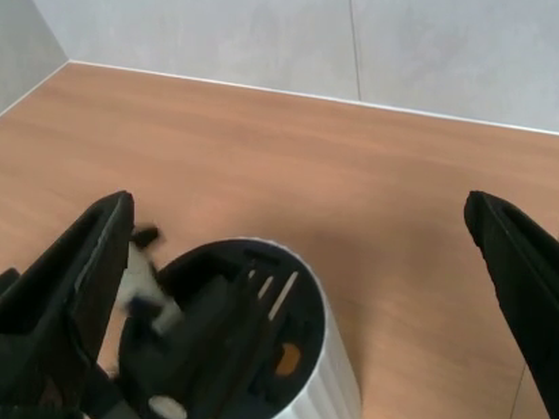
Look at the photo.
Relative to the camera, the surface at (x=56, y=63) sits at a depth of 105.6 cm.
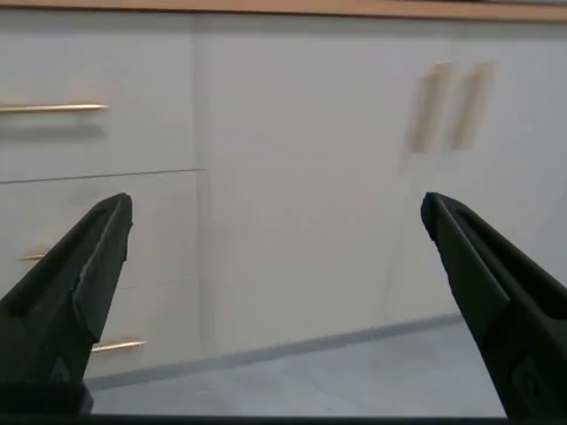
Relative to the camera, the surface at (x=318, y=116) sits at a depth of 60.8 cm.
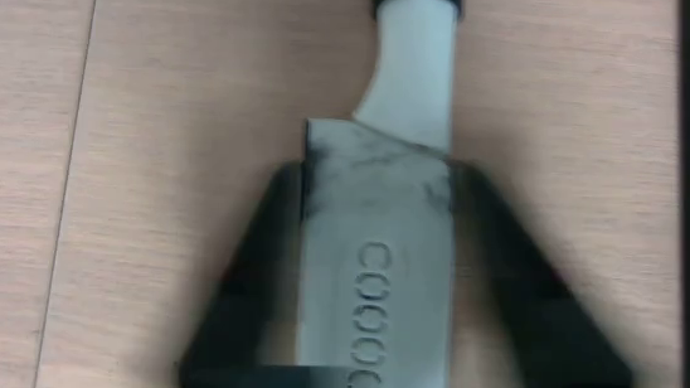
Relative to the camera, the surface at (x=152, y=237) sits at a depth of 13.3 cm.
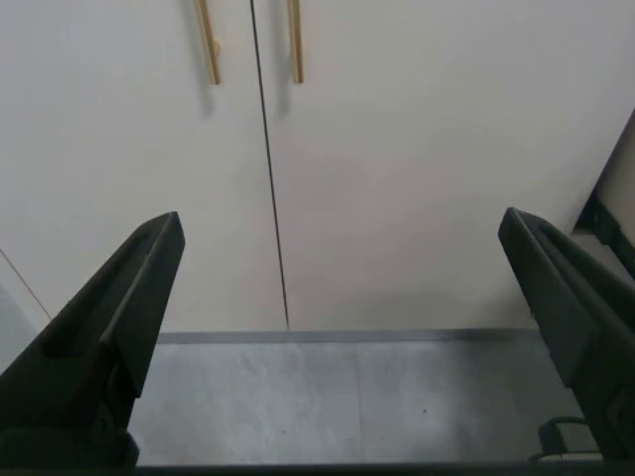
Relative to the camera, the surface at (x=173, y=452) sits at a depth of 73.4 cm.
